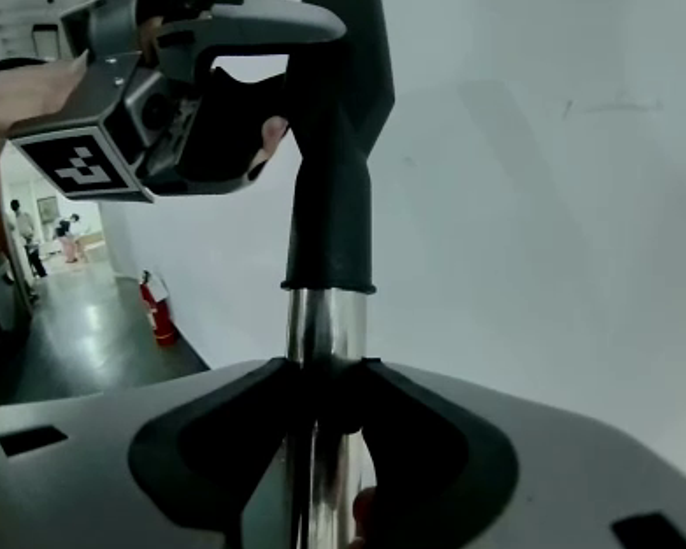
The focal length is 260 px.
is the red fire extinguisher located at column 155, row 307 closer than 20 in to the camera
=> no
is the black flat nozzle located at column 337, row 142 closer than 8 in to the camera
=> yes
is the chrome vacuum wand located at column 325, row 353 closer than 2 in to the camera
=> no
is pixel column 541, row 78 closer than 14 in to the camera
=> yes
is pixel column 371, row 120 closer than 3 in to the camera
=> no
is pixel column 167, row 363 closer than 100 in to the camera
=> yes
